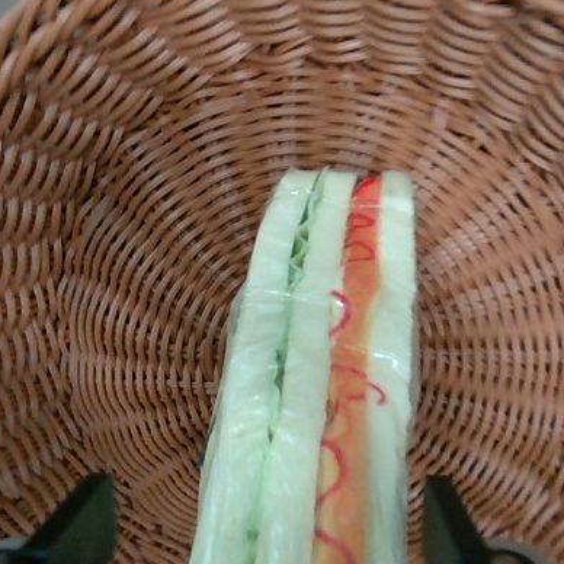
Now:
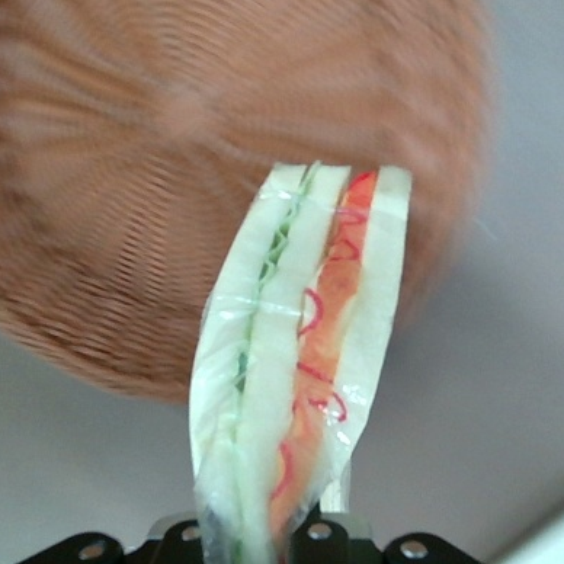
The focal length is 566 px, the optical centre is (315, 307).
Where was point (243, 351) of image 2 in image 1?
moved
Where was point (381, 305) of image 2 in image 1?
moved
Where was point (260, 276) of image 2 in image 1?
moved
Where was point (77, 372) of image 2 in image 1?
out of view
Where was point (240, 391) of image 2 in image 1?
moved
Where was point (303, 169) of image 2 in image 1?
moved
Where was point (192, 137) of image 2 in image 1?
hidden
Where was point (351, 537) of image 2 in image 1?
on the gripper
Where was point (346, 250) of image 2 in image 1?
moved
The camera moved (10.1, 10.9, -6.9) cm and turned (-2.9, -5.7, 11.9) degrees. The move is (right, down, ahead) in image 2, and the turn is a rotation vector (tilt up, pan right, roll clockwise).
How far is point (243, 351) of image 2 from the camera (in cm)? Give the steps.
In image 1: it moved, so can't triangulate
Depth ≈ 13.3 cm
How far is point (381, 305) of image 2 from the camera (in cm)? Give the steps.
In image 1: it moved, so can't triangulate
Depth ≈ 14.3 cm
